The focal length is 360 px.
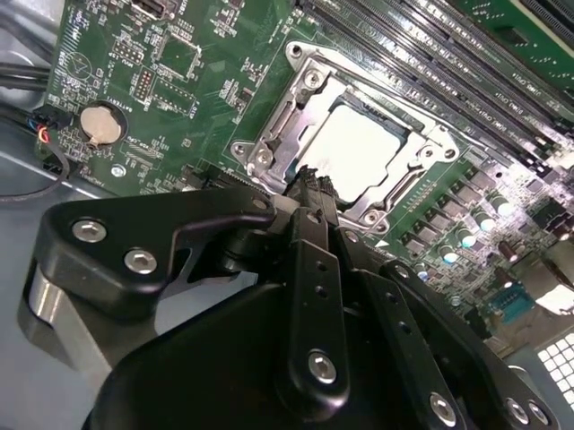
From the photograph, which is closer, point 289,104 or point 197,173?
point 289,104

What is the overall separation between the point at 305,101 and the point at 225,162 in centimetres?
5.4

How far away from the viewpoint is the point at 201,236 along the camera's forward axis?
0.302 ft

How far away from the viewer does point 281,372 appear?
62mm

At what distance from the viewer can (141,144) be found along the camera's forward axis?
187mm

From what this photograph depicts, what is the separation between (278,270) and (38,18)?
0.574 feet

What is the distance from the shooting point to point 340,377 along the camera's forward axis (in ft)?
0.206

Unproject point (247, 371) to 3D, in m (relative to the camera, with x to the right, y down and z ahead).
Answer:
(-0.007, 0.028, 0.064)

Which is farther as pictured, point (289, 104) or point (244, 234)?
point (289, 104)

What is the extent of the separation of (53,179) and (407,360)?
198 mm

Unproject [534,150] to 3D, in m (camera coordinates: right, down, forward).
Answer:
(0.123, -0.031, 0.174)

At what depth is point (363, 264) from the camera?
11.2 cm

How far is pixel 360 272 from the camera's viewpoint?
3.97 inches

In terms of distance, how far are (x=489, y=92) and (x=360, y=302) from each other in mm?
130

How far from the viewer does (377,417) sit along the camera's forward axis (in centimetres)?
6.6

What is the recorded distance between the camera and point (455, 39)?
0.153 metres

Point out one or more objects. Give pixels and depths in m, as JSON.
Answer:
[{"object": "cpu cover", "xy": [300, 112], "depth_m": 0.168}]

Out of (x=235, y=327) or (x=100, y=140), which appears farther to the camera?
(x=100, y=140)
